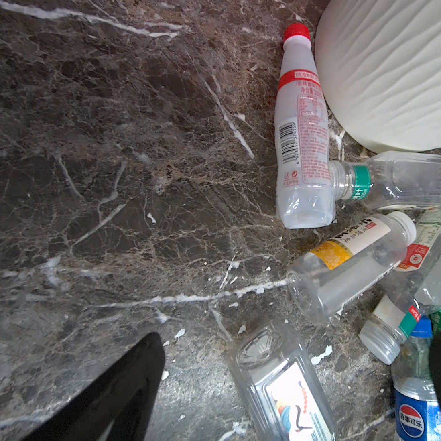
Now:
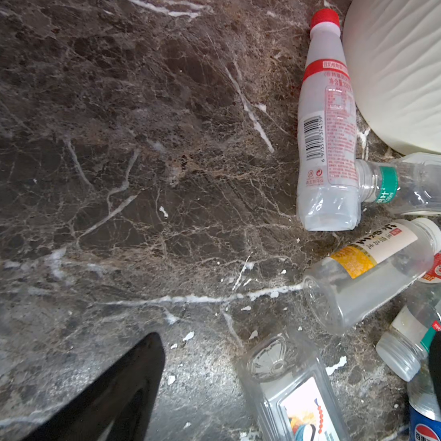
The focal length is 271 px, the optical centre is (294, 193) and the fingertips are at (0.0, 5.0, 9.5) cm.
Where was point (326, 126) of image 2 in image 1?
[299, 131]
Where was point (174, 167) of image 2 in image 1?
[160, 176]
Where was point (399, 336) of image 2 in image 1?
[379, 323]
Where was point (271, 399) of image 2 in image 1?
[257, 383]
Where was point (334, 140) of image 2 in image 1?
[307, 144]
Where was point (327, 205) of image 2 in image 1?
[303, 203]
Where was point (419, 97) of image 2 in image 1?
[383, 100]
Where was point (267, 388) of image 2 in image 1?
[254, 374]
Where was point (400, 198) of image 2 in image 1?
[374, 194]
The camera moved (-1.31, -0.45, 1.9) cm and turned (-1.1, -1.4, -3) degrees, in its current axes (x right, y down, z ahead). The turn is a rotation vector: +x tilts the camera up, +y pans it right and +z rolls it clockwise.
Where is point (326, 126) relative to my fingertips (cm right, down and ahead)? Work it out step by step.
In image 1: (299, 131)
Lens distortion: small
With the camera's turn undone = (299, 131) rotated by (1.1, 1.4, 3) degrees = (309, 126)
Shift in x = 309 - 326 = -17 px
Pixels from centre = 309 - 294 = 15 px
Depth = (focal length * move right - pixels from centre * move ahead) / shift = (271 * (-1.31) - 15 * 1.9) / (-17) = (-355.01 - 28.5) / (-17) = -383.51 / (-17) = 22.6 cm
Right of the camera ~ 2.6 cm
Down from the camera ~ -5.2 cm
From the fingertips = (right, down, depth) - fingertips = (2.6, -5.2, 22.6) - (0.0, 5.0, 9.5) = (2.6, -10.2, 13.1) cm
Between the fingers? no
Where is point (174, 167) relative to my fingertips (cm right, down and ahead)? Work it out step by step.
In image 1: (160, 176)
Lens distortion: small
With the camera's turn undone = (160, 176) rotated by (1.1, 1.4, 3) degrees = (169, 164)
Shift in x = 169 - 174 = -5 px, too small to triangulate
Depth by eye ~ 22.4 cm
Right of the camera ~ -9.9 cm
Down from the camera ~ -2.0 cm
From the fingertips = (right, down, depth) - fingertips = (-9.9, -2.0, 22.4) - (0.0, 5.0, 9.5) = (-9.9, -7.0, 12.9) cm
Between the fingers? no
